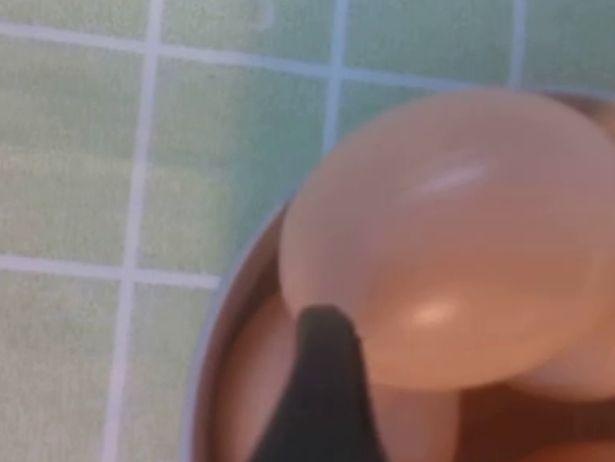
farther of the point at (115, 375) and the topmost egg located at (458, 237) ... point at (115, 375)
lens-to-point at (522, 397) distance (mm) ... 193
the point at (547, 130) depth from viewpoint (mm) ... 139
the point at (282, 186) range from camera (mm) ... 204
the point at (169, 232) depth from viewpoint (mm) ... 198
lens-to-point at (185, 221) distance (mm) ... 199
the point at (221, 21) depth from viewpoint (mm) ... 203
